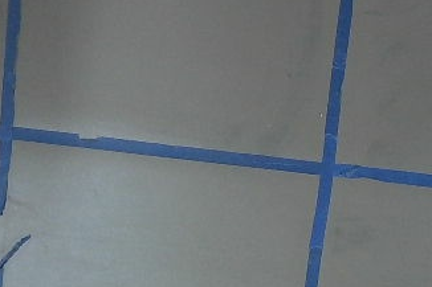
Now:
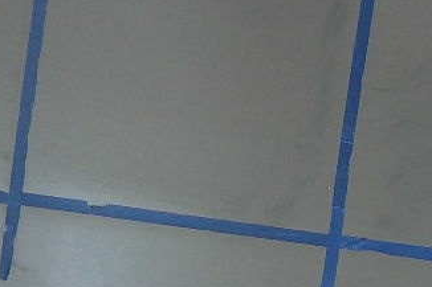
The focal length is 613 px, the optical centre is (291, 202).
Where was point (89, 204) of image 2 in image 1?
[80, 137]
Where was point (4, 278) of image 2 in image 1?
[0, 213]
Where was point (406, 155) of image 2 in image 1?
[398, 80]
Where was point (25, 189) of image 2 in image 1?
[16, 124]
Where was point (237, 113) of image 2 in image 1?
[227, 40]
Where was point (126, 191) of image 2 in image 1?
[117, 123]
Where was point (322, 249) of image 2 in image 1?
[316, 177]
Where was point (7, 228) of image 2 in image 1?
[0, 162]
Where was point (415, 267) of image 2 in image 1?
[408, 194]
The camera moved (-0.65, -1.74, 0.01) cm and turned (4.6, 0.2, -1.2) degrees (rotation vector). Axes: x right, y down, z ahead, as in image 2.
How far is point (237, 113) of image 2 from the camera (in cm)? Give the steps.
Match in image 1: (227, 40)
Lens distortion: small
Corrected for the turn = (227, 40) rotated by (-4.6, -0.2, 1.2) degrees = (229, 90)
Parallax in y = 90 - 113 = -23 px
Pixels from centre = 90 - 202 = -112 px
Depth = (focal length * move down - pixels from centre * move ahead) / parallax = (613 * (-1.74) - (-112) * 0.01) / (-23) = (-1066.62 - (-1.12)) / (-23) = -1065.5 / (-23) = 46.3 cm
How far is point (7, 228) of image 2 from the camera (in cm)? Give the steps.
Match in image 1: (0, 162)
Lens distortion: small
Corrected for the turn = (0, 162) rotated by (-4.6, -0.2, 1.2) degrees = (-2, 205)
Parallax in y = 205 - 228 = -23 px
Pixels from centre = 205 - 202 = 3 px
Depth = (focal length * move down - pixels from centre * move ahead) / parallax = (613 * (-1.74) - 3 * 0.01) / (-23) = (-1066.62 - 0.03) / (-23) = -1066.65 / (-23) = 46.4 cm
